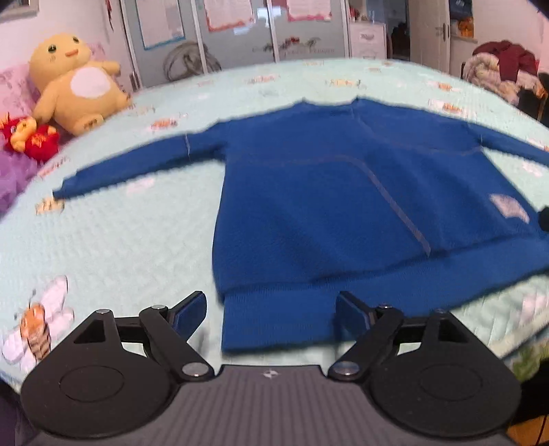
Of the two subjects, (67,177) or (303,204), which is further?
(67,177)

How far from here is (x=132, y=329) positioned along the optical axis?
0.089 m

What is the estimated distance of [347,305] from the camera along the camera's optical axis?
0.124m

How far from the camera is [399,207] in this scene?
232 millimetres

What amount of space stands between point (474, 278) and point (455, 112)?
579 mm

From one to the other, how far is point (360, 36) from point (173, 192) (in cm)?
253.7

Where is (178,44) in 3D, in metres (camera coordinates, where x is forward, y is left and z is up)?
(1.785, 0.848, 1.754)

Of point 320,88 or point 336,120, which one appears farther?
point 320,88

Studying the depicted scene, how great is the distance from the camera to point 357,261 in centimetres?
19.2

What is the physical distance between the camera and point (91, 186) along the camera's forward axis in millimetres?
373

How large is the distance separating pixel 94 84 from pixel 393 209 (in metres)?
1.267

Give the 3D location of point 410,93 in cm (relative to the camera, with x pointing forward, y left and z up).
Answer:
(61.5, -43.1, 43.0)

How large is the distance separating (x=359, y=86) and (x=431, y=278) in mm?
726

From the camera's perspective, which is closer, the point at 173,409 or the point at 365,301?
the point at 173,409

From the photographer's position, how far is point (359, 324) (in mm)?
106

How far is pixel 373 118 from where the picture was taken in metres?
0.416

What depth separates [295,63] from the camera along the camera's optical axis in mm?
1157

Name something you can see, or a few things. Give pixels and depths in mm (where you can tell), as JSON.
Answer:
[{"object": "blue sweater", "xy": [326, 205], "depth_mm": 249}, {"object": "pale green bedspread", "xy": [120, 240], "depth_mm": 260}, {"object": "yellow plush toy", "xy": [75, 85], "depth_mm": 729}, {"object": "white label", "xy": [509, 207]}]
